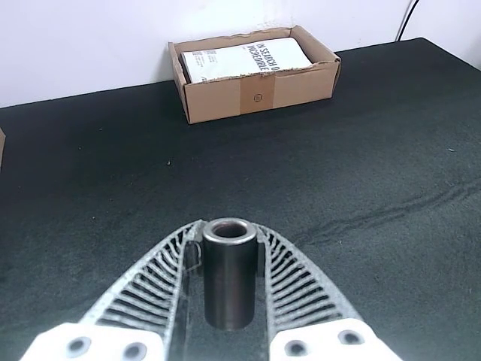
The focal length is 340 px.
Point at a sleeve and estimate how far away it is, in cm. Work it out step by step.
Pixel: (228, 286)
Endpoints: (229, 218), (229, 330)
Span in pixels = 330 - 218 = 112 px
Real span ≈ 4.1 cm
Distance from the camera = focal length × real span / span in pixels = 340 × 4.1 / 112 = 12.4 cm
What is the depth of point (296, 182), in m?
0.325
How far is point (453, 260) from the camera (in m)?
0.266
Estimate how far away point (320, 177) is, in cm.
32.9
